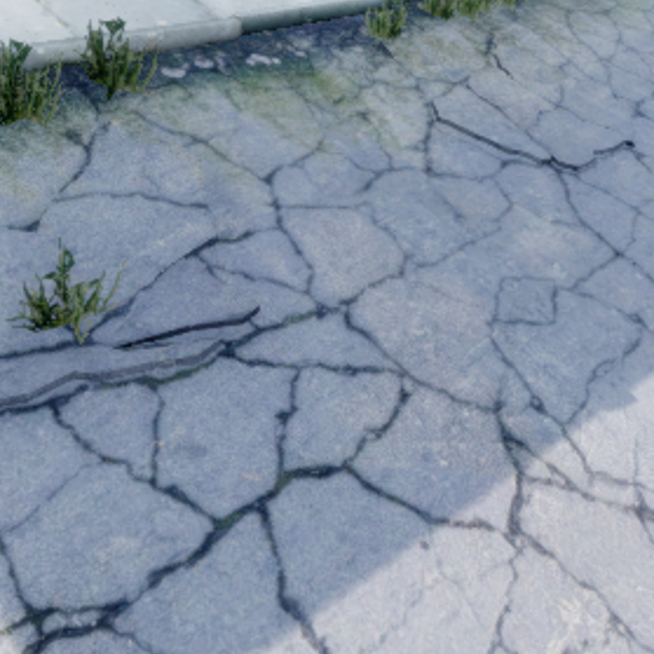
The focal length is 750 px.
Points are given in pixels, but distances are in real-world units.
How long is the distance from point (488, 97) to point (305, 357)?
2.84 m

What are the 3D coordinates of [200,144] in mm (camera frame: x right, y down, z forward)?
(-726, -1093, 4529)

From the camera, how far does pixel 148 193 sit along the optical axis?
411 cm

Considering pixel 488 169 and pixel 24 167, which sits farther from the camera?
pixel 488 169

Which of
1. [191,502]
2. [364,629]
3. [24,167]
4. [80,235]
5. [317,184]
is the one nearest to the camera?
[364,629]

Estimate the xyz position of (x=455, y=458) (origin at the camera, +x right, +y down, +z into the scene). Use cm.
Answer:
(59, 56, 350)

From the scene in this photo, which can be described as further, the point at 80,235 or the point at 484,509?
the point at 80,235

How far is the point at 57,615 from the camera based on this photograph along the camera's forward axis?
295 centimetres

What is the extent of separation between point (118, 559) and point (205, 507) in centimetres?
32

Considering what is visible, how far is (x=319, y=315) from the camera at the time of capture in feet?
12.7

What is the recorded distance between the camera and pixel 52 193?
410 cm

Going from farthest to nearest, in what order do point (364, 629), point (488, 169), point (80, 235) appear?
point (488, 169), point (80, 235), point (364, 629)

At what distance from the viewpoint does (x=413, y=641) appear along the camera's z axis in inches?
119

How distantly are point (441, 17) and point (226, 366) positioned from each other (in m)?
4.03

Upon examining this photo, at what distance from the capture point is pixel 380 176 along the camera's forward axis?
4627mm

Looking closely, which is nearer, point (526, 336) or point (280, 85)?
point (526, 336)

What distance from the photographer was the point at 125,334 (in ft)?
11.9

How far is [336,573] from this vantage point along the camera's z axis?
313 cm

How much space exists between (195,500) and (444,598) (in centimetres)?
102

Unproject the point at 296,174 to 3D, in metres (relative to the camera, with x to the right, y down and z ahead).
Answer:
(-0.17, -0.92, 4.50)

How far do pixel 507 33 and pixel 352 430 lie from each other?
4287 mm

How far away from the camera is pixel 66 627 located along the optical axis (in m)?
2.93

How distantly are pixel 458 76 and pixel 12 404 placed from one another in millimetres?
3804
